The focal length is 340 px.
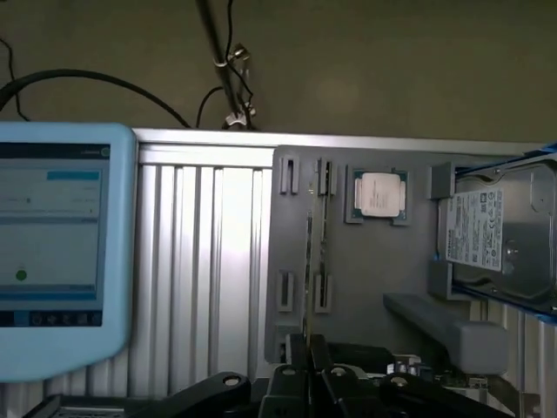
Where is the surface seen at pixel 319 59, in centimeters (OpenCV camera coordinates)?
(15.1, -55.1, 122.6)

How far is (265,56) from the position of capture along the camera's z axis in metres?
1.216

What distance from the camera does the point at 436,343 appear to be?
34.1cm

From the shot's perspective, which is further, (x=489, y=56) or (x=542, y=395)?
(x=489, y=56)

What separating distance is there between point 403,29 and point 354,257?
122.4 centimetres

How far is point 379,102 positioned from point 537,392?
105.8 cm

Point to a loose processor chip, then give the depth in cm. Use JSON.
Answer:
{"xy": [378, 192], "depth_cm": 33.0}

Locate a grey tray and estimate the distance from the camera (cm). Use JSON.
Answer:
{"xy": [365, 270], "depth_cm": 34.1}

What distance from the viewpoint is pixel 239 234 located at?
0.348 m

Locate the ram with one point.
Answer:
(309, 252)

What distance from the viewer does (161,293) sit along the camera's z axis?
0.340 meters

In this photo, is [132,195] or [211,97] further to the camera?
[211,97]

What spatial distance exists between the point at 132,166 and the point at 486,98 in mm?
1353

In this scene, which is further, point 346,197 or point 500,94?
point 500,94

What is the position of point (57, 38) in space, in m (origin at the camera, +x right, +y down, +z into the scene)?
(-0.773, -0.613, 1.191)

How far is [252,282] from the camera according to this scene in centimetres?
34.6

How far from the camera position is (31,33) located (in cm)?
118.9

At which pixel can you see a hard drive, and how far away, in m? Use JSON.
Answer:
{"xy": [501, 235], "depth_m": 0.247}

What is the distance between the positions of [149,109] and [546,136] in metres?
1.436

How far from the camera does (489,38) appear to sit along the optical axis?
1.267 meters

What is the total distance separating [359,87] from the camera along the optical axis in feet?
4.026
